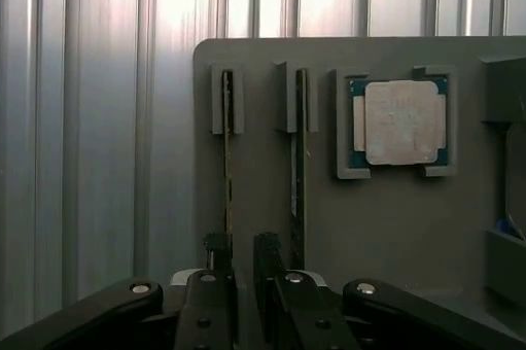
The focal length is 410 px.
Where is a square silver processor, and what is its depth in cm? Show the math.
Location: (399, 114)
Edge pixels: (354, 123), (445, 123)
Size in the image = 445 - 354 = 91 px
Actual size ≈ 4.8 cm
Depth = focal length · actual size / size in the image = 410 · 4.8 / 91 = 21.6 cm
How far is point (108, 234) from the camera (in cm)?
22.4
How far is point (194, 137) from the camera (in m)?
0.221
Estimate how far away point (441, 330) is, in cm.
8.1
